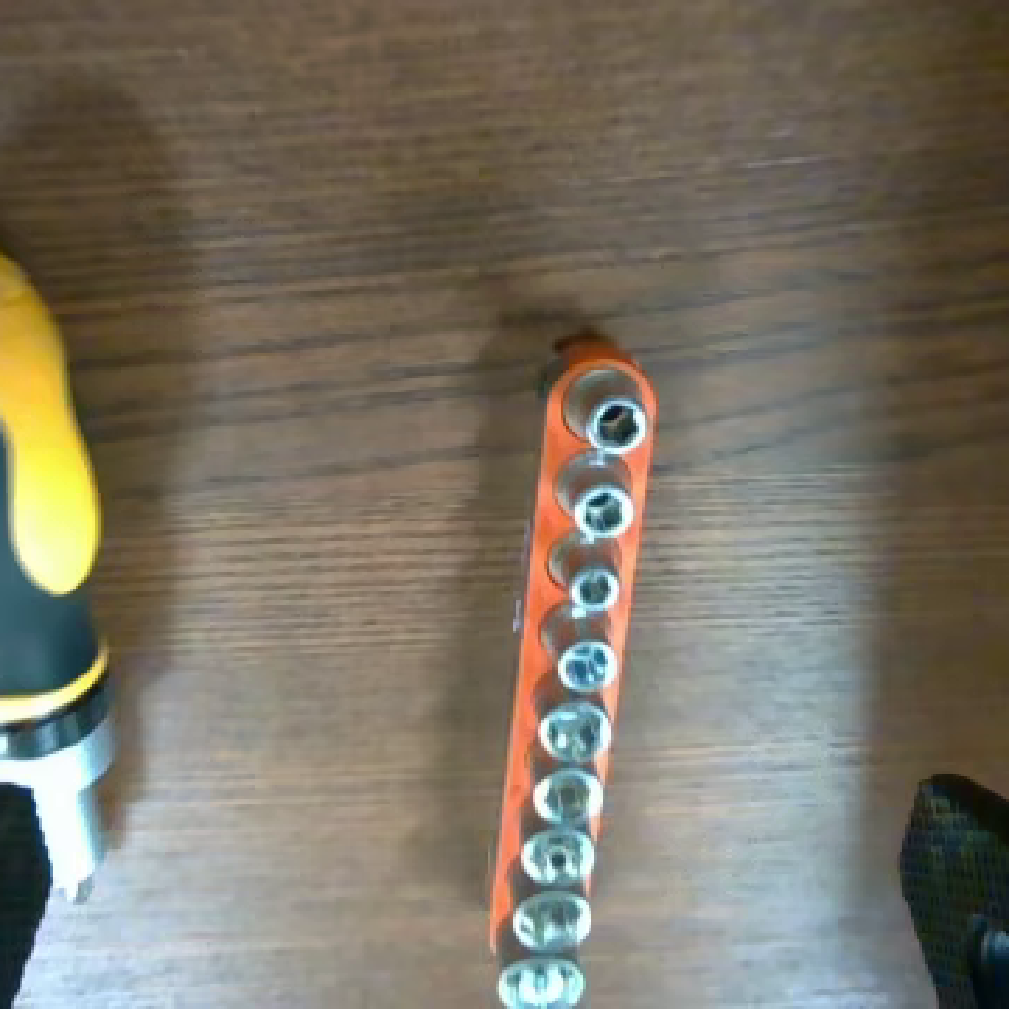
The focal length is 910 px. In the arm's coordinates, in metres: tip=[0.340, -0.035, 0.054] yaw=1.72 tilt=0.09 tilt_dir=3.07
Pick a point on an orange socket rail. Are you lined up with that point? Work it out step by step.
Orange socket rail: pixel (581, 559)
Spot straight below the gripper: (469, 570)
Error right in the picture ~ 0.016 m
Error up in the picture ~ 0.010 m
Picture right, in the arm's axes = (cos(yaw), sin(yaw)) = (cos(1.72), sin(1.72)) = (-0.149, 0.989)
Picture up, in the arm's axes = (-sin(yaw), cos(yaw)) = (-0.989, -0.149)
Move = error right * picture right + error up * picture up = 0.016 * (-0.149, 0.989) + 0.010 * (-0.989, -0.149) = (-0.012, 0.014) m
Target = tip + move = (0.340, -0.035) + (-0.012, 0.014) = (0.328, -0.021) m
Distance to move = sqrt((-0.012)**2 + 0.014**2) = 0.018 m
Lined up (within 0.02 m)? 0.018 < 0.02, so yes
